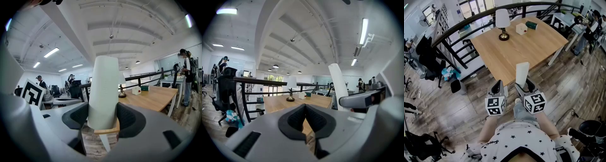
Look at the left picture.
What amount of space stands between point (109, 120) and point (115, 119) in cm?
1.3

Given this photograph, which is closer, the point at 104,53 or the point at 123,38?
the point at 123,38

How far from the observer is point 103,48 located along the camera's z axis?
370.8cm

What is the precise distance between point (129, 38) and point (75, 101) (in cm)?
453.3

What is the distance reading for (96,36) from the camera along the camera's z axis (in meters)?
2.40

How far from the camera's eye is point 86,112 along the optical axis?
83mm

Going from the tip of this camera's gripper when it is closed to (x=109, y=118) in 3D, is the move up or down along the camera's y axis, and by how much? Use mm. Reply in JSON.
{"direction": "down", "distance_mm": 20}

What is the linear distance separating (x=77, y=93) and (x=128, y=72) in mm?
7073

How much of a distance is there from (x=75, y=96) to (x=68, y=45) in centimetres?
368.1

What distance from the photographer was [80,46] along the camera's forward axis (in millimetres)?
1244

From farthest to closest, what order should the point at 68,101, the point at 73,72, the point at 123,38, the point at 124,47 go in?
1. the point at 73,72
2. the point at 124,47
3. the point at 123,38
4. the point at 68,101

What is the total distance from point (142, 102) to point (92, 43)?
4.16 meters

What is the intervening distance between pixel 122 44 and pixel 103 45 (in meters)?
1.64

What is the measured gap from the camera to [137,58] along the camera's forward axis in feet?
15.66

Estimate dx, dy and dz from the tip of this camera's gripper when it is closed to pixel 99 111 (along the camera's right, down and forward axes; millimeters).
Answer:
(3, 4, -30)

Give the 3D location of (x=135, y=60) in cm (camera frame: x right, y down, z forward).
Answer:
(429.1, -254.4, 506.3)

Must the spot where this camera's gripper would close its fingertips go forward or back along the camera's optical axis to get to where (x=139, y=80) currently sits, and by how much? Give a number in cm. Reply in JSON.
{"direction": "forward", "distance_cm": 97.7}

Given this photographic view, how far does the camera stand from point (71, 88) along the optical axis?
118.6 cm

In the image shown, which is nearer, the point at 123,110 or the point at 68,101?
the point at 123,110

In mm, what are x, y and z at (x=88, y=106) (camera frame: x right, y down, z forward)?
(-27, 54, 88)

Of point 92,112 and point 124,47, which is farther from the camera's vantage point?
point 124,47

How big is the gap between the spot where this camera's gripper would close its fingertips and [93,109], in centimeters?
2.9

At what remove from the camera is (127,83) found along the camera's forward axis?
652.1 cm

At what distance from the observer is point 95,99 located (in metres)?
0.08

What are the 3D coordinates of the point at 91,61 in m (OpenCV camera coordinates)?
(-0.630, -1.120, 2.754)

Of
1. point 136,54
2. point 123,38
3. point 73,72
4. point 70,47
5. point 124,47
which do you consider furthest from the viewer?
point 73,72

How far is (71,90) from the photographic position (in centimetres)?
120.6
